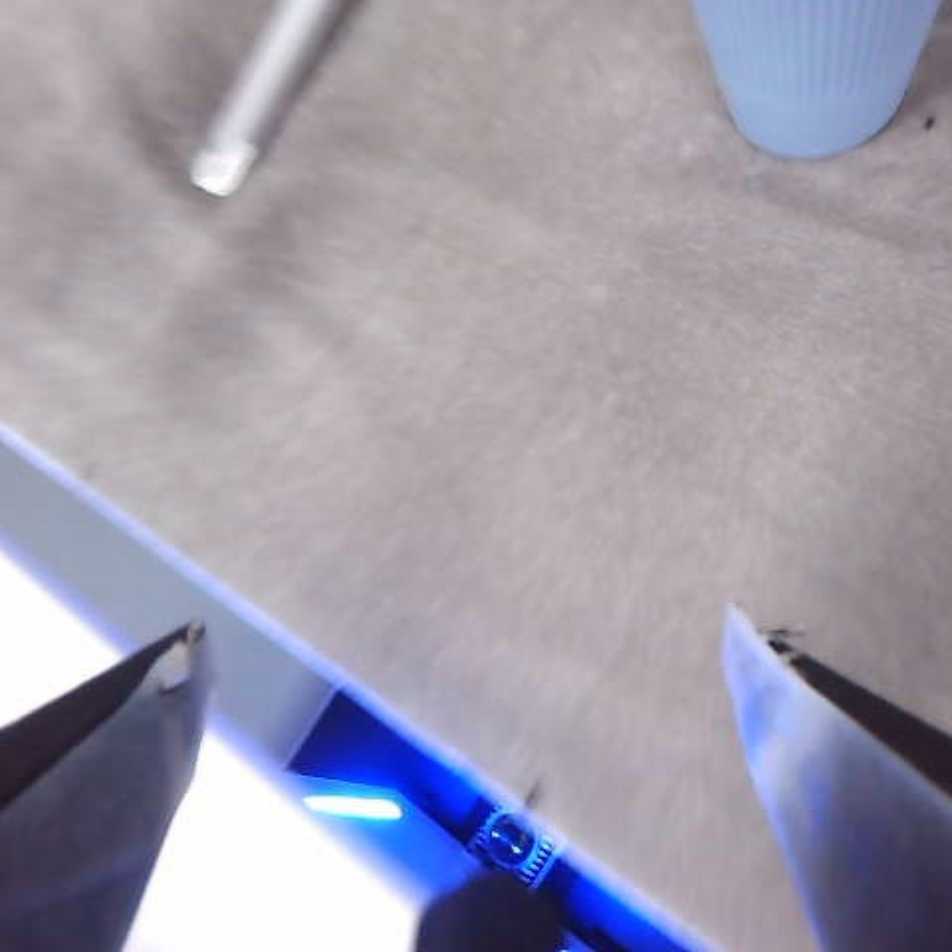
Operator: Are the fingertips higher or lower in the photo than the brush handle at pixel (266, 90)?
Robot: lower
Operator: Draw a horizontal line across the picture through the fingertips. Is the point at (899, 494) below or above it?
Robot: above
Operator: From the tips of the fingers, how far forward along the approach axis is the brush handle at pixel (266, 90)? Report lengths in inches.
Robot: around 11.7 inches
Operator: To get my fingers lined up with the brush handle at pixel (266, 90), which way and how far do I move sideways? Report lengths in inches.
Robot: left 3.5 inches
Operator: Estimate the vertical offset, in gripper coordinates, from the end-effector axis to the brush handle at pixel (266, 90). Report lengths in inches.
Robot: up 3.4 inches
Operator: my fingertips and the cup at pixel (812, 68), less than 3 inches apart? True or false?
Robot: false
